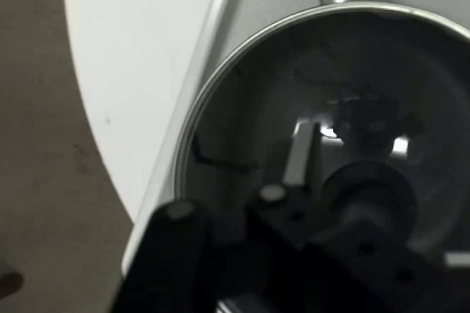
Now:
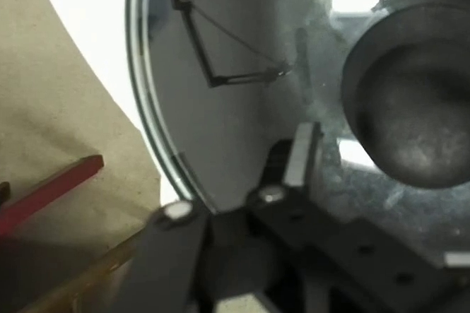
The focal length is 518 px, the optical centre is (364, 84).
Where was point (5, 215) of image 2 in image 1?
out of view
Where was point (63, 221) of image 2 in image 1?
out of view
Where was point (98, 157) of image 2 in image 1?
out of view
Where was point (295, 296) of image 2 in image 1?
on the gripper
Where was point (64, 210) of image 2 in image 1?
out of view
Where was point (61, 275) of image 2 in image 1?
out of view
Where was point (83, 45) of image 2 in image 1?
[93, 115]
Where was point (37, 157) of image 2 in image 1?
out of view
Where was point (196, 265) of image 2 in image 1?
on the gripper
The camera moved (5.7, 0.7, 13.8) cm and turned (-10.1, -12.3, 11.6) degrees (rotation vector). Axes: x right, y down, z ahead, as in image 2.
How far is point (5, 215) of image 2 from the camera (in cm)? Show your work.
In image 1: out of view, so can't triangulate
Depth ≈ 105.4 cm
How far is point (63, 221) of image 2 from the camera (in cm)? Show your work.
In image 1: out of view, so can't triangulate
Depth ≈ 138.2 cm
